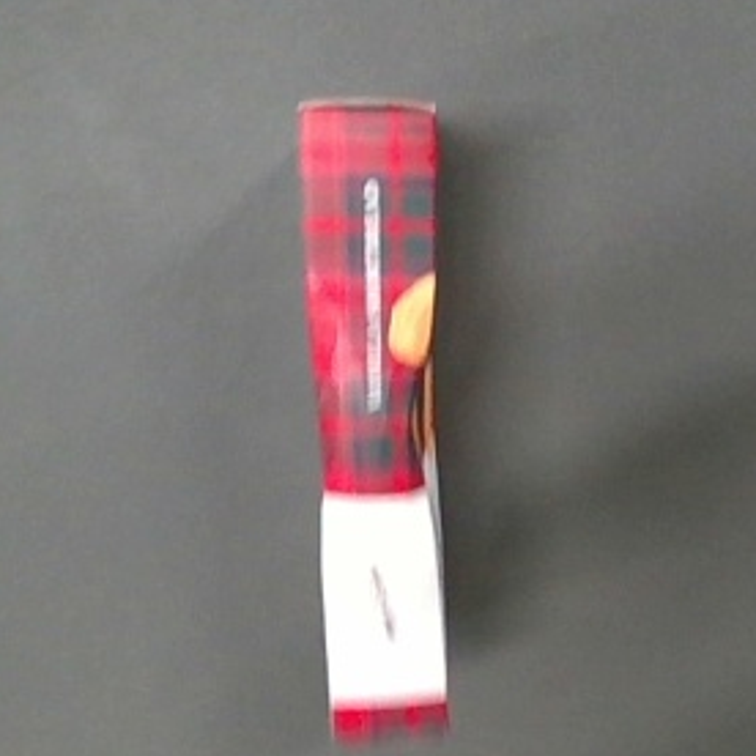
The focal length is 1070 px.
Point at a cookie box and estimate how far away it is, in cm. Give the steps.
Location: (379, 450)
Opposite edges: (367, 101), (379, 731)
Span in pixels = √((379 - 367)² + (731 - 101)²) = 630 px
Actual span ≈ 20.2 cm
Depth = focal length · actual span / span in pixels = 1070 · 20.2 / 630 = 34.3 cm
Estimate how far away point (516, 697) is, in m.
0.480
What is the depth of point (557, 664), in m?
0.477
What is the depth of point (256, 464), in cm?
43.6
